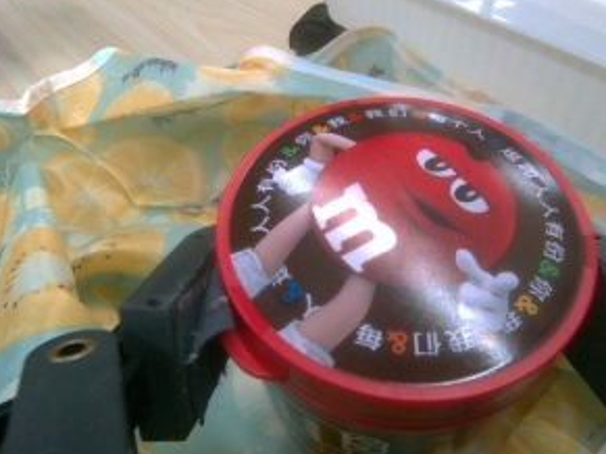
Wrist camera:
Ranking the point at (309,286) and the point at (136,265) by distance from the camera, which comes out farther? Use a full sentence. Of the pair the point at (309,286) and the point at (136,265), the one farther out is the point at (136,265).
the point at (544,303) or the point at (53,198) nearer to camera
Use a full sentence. Of the point at (544,303) and the point at (53,198), the one in front from the camera's view is the point at (544,303).
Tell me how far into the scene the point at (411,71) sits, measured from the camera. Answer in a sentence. The distance between the camera and the point at (411,71) comes out to 0.198 metres.
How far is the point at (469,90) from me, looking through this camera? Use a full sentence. The distance from the camera to the point at (469,90) is 0.178 metres.
